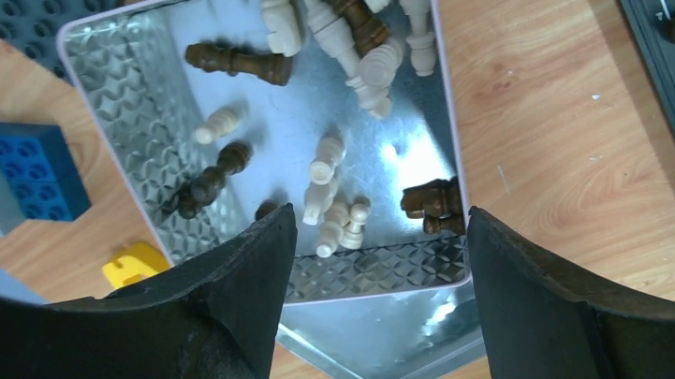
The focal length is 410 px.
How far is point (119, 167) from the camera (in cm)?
20.7
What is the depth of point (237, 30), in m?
0.219
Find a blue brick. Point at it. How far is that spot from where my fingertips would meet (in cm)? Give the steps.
Where the fingertips would meet: pixel (381, 214), depth ≈ 14.9 cm
Blue brick: pixel (29, 148), depth ≈ 24.3 cm
Ahead = object depth - fingertip depth = 24.3 - 14.9 = 9.4 cm
Right of the fingertips ≈ -21.4 cm
Down from the fingertips ≈ -2.9 cm
Distance = √(ahead² + right² + down²) = √(9.4² + (-21.4)² + (-2.9)²) = 23.6 cm
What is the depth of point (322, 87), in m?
0.228
